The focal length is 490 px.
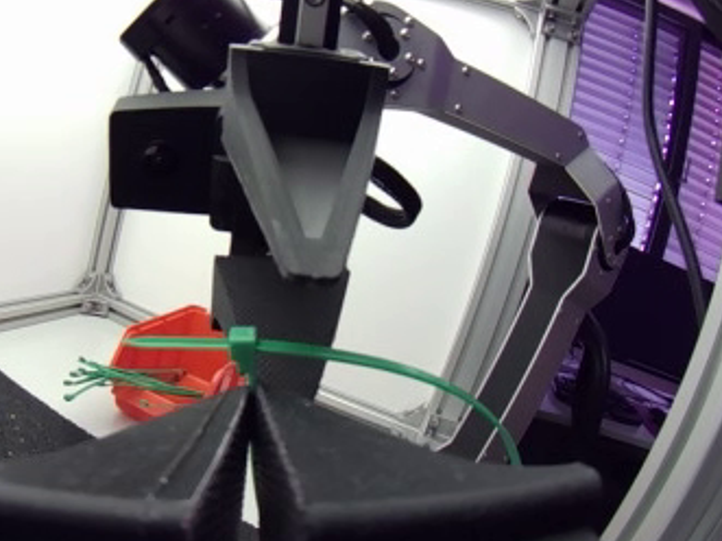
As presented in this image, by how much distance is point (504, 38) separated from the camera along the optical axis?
754mm

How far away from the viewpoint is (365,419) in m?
0.825

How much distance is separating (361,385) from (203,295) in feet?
1.104

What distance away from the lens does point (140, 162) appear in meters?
0.176

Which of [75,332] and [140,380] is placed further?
[75,332]

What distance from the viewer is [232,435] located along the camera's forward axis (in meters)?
0.071

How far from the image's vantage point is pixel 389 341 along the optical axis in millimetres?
841

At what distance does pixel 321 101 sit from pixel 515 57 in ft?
2.406

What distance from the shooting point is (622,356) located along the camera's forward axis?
166.9 centimetres

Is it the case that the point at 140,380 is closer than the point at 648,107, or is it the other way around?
the point at 648,107

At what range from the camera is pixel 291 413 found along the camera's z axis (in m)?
0.081

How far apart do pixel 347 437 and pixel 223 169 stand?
129 mm

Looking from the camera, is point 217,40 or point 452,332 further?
point 452,332

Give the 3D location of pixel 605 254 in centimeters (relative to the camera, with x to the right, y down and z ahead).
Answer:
(19.9, -1.2, 36.6)

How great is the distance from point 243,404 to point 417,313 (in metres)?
0.748

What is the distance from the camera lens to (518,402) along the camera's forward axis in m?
0.395

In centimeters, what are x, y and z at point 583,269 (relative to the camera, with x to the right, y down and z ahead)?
(17.8, 0.0, 36.6)
